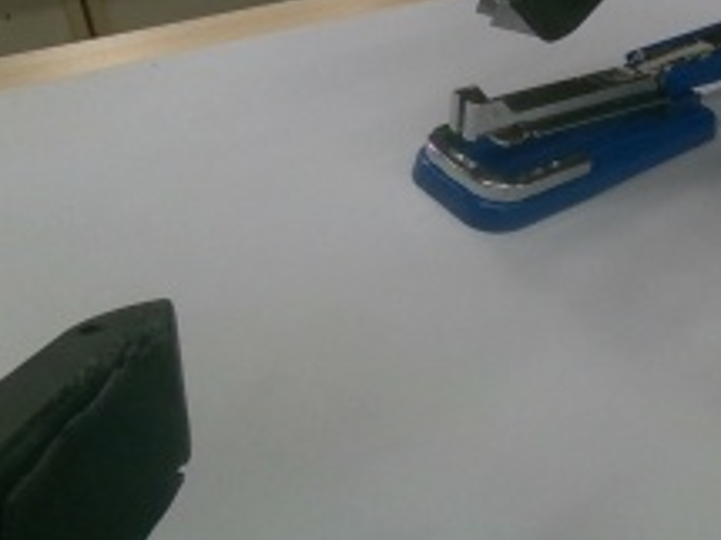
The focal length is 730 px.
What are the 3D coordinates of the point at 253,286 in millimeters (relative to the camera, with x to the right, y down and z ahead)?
(-34, 6, 242)

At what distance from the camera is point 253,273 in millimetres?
247

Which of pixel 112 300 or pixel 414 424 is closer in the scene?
pixel 414 424

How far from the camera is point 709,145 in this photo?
301mm

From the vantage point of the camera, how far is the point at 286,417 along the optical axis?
0.199 metres

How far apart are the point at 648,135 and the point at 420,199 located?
0.324 feet

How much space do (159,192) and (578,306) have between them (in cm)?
16.2

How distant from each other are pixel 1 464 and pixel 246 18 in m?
0.465

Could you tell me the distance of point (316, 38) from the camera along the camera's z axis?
1.304 ft

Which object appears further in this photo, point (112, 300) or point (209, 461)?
point (112, 300)

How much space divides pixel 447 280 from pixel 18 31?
134.0cm

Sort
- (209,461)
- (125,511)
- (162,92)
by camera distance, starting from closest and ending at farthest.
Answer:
(125,511) → (209,461) → (162,92)

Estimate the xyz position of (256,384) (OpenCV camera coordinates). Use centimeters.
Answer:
(-2.8, 3.2, 20.9)

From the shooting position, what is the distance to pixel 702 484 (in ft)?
0.571

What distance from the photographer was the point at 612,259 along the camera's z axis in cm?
24.4

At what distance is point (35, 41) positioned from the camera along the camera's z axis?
1.372 metres

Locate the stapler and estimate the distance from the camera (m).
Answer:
(568,132), 0.271 m

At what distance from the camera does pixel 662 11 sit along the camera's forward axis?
42.4cm
